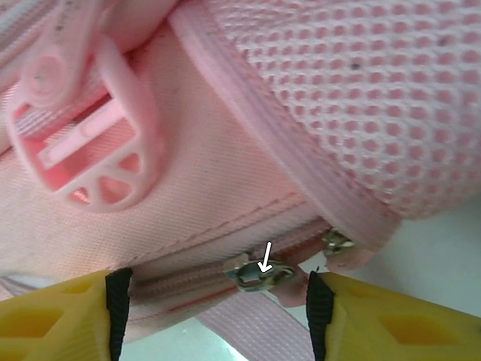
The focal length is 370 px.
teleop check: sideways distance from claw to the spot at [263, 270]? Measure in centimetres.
1.1 centimetres right
